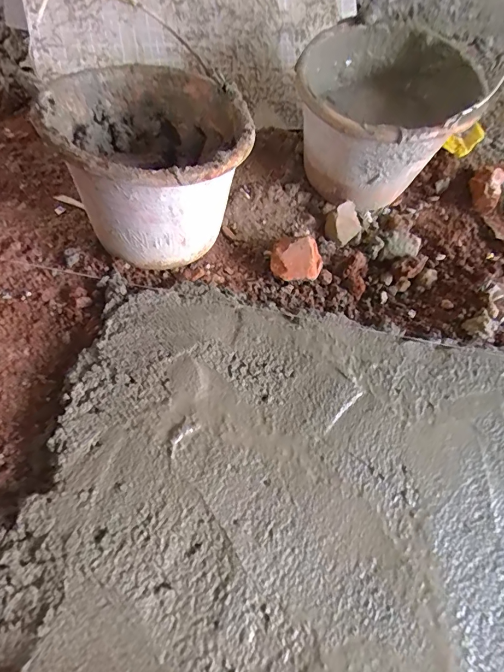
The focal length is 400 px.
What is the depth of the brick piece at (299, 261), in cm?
64.4
